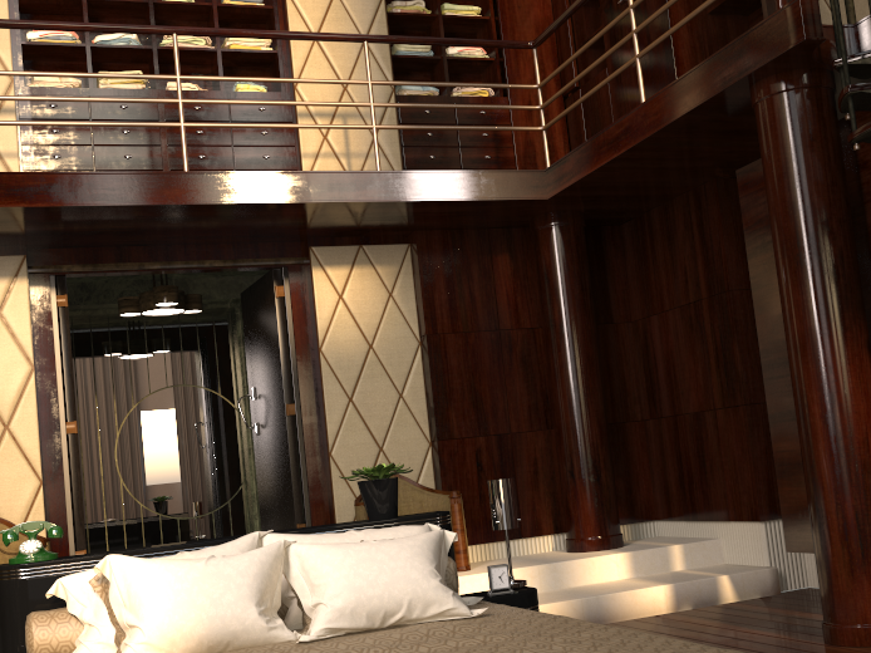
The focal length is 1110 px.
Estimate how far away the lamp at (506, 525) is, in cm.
402.0
